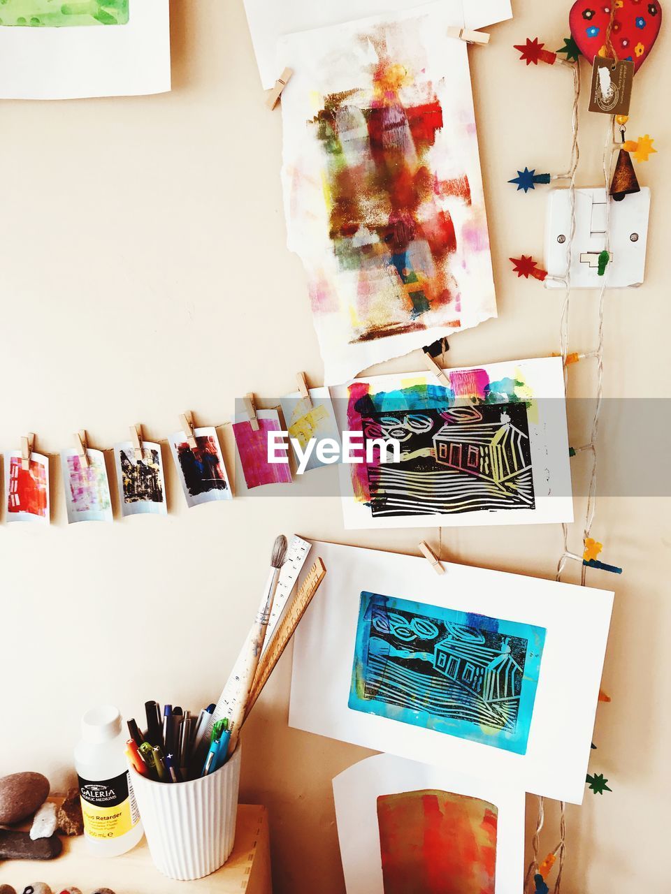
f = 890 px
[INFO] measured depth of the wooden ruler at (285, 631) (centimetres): 75.6
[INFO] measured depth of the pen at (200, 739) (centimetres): 74.6
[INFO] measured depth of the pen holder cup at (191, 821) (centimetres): 70.7
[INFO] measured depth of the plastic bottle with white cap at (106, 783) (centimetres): 74.4
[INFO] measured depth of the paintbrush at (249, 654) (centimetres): 72.6
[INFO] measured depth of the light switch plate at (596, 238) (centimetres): 70.6
